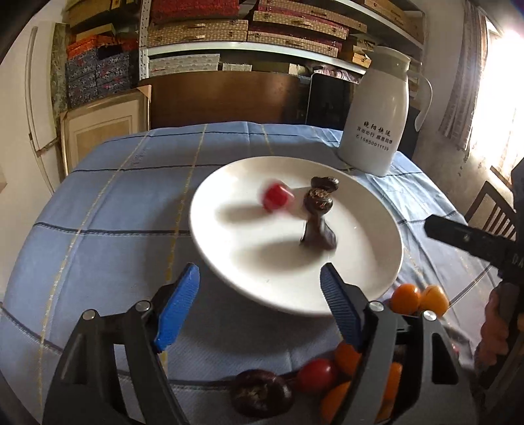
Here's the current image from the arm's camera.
Trimming the picture from its left side, which would disappear sooner: the white thermos jug or the red tomato near (277, 196)?
=> The red tomato
In a left-right flipped copy of this picture, which side would the white thermos jug be on relative to the red tomato near (277, 196), right or left?
=> Left
